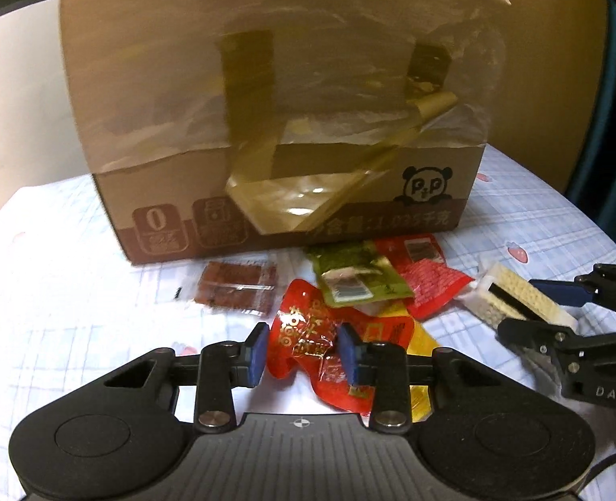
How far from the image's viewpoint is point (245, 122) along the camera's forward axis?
149 mm

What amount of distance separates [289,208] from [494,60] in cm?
17.2

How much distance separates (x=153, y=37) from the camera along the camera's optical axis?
106 millimetres

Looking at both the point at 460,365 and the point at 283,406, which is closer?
the point at 460,365

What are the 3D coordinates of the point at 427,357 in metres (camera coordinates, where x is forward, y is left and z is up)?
(0.093, -0.041, -0.036)

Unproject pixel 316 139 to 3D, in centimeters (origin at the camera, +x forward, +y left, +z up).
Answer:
(15.9, -0.4, 6.1)

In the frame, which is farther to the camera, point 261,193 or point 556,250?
point 556,250

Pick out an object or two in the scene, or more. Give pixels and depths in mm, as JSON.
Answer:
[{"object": "crinkled red packet", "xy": [305, 333], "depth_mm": 151}, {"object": "green packet", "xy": [357, 273], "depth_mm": 192}, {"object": "tall cardboard box", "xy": [269, 108], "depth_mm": 147}, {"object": "crackers", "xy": [513, 293], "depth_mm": 164}]

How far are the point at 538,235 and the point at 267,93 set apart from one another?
0.295 meters

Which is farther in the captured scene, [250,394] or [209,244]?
[209,244]

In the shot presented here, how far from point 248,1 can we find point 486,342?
234 mm

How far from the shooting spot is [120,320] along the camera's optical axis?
0.540 feet

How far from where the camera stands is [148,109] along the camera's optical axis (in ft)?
0.430

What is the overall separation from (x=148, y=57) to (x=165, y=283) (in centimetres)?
14.3

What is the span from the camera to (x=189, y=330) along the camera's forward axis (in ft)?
0.540

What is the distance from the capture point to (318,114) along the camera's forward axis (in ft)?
0.505

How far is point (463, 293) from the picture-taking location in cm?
18.0

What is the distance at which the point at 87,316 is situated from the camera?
16.3 cm
